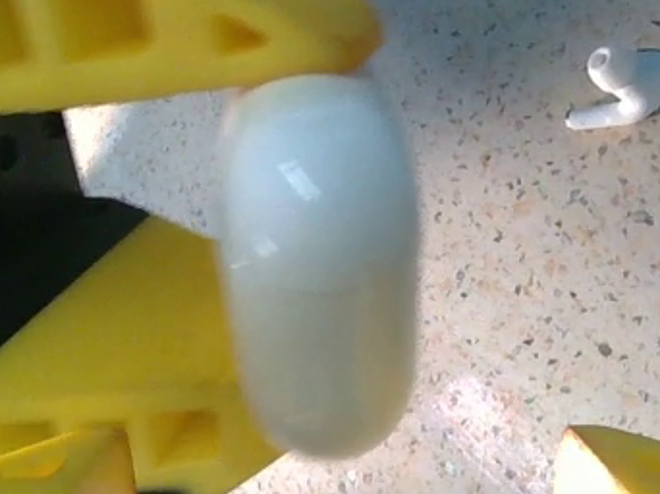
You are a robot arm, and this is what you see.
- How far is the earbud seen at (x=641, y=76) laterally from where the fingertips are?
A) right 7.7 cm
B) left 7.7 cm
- A) right 7.7 cm
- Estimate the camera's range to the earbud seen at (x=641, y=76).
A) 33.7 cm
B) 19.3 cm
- B) 19.3 cm
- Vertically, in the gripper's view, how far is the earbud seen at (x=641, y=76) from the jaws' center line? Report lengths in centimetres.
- up 1.2 cm
